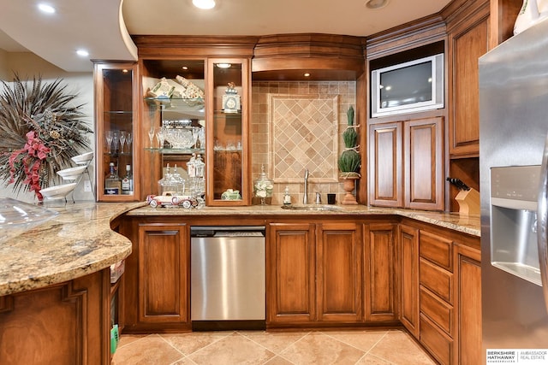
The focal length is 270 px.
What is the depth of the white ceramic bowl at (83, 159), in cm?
256.1
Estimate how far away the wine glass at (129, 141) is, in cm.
258.4
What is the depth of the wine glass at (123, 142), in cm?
259.6
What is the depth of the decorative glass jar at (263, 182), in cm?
272.3
